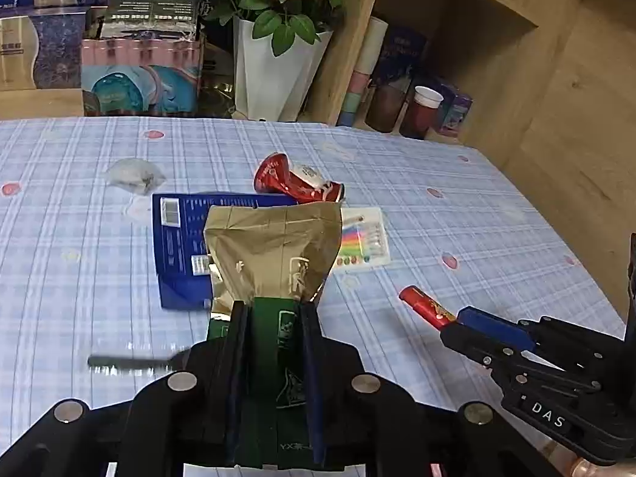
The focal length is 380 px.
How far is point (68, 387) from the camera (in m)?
0.23
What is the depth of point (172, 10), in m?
0.61
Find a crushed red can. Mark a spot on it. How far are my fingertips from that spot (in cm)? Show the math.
Where the fingertips would meet: at (270, 312), depth ≈ 13.1 cm
Crushed red can: at (302, 182), depth ≈ 42.9 cm
Ahead = object depth - fingertip depth = 42.9 - 13.1 = 29.8 cm
Right of the fingertips ≈ 3.6 cm
Down from the fingertips ≈ -7.2 cm
Distance = √(ahead² + right² + down²) = √(29.8² + 3.6² + (-7.2)²) = 30.9 cm
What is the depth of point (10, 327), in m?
0.25
